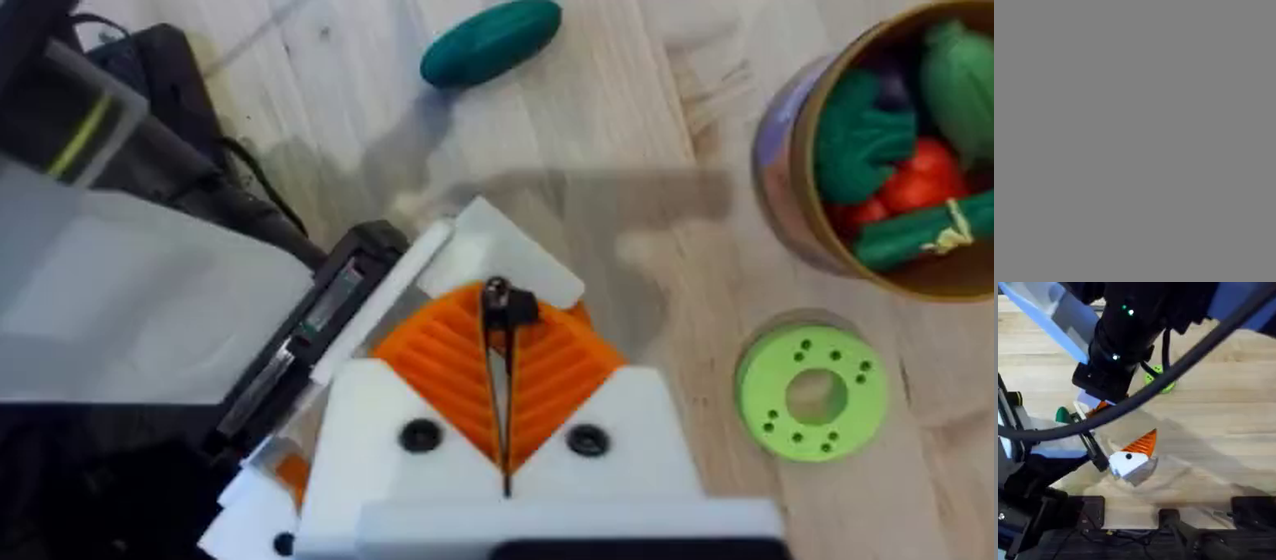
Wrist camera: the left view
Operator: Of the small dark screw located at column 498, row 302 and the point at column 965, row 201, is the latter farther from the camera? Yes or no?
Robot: yes
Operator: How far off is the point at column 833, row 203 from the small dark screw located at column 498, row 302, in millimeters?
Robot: I get 233 millimeters.
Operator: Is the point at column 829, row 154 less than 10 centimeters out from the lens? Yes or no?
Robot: no
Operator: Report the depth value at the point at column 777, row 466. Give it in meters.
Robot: That's 0.402 meters.
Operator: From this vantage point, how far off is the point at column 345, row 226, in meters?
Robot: The depth is 0.398 meters.
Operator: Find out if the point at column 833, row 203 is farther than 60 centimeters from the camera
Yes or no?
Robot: no
